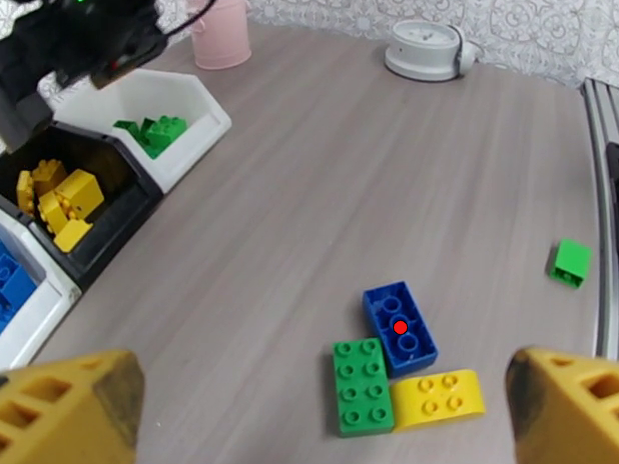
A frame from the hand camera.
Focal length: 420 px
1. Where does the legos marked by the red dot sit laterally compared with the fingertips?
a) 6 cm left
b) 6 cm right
b)
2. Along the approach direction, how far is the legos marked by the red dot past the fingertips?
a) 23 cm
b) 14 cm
b)
